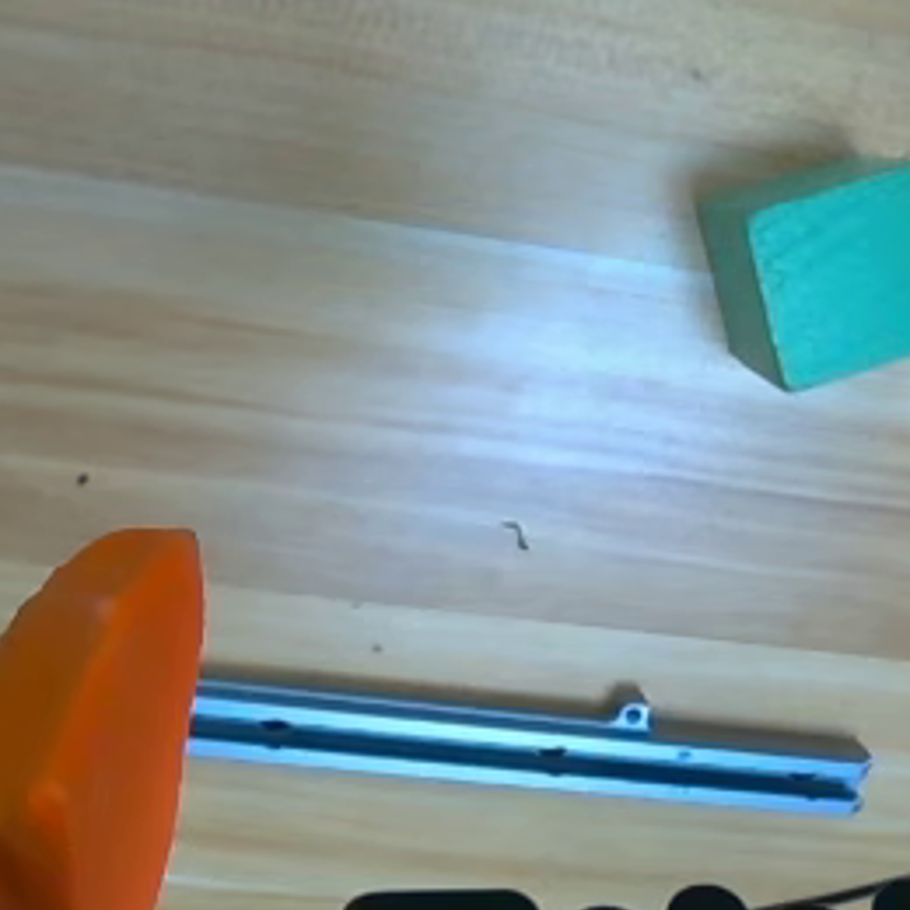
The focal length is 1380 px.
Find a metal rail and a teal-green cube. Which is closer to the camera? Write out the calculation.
Metal rail: pixel (621, 754), depth ~ 34.5 cm
Teal-green cube: pixel (831, 281), depth ~ 29.1 cm
Comparison: 29.1 < 34.5
Answer: teal-green cube
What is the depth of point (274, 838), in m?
0.352
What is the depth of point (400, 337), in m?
0.323
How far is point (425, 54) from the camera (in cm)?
30.7
